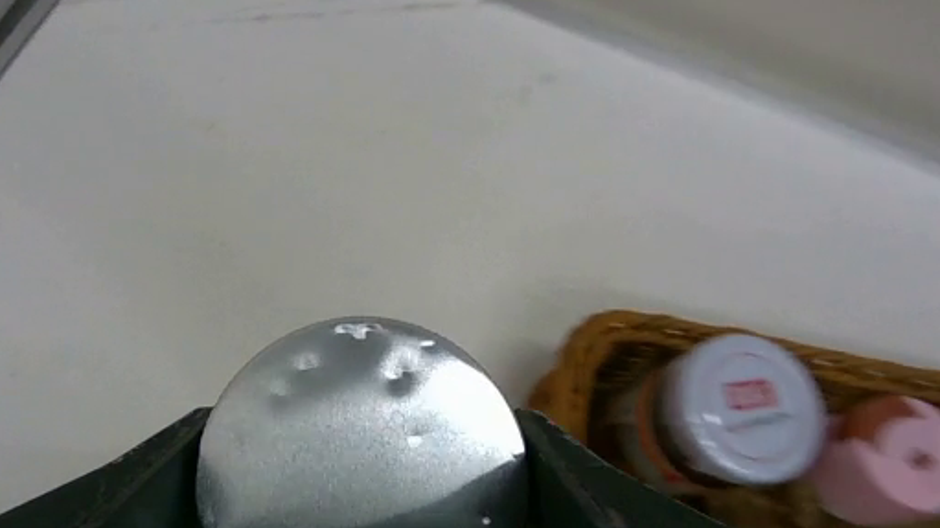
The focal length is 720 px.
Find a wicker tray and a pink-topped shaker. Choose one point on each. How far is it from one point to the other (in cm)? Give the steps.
Wicker tray: at (613, 346), depth ≈ 34.1 cm
Pink-topped shaker: at (894, 466), depth ≈ 27.3 cm
Gap in the image plane ≈ 9.9 cm
Depth gap = 34.1 − 27.3 = 6.8 cm
Straight-line distance = √(gap in the image plane² + depth gap²) = √(9.9² + 6.8²) = 12.0 cm
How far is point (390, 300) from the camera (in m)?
0.399
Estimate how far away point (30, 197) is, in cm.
39.4
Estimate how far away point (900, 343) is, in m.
0.430
